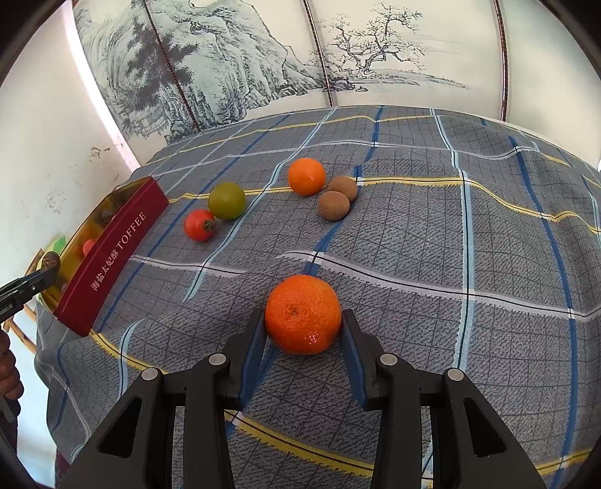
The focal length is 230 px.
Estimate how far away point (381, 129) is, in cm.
29.5
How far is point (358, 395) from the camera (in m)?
0.070
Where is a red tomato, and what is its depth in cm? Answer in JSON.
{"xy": [199, 225], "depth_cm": 19.4}
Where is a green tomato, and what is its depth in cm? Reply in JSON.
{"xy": [226, 199], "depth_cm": 20.2}
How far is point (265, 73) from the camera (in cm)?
51.5
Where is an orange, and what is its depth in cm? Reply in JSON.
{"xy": [303, 316], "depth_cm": 10.2}
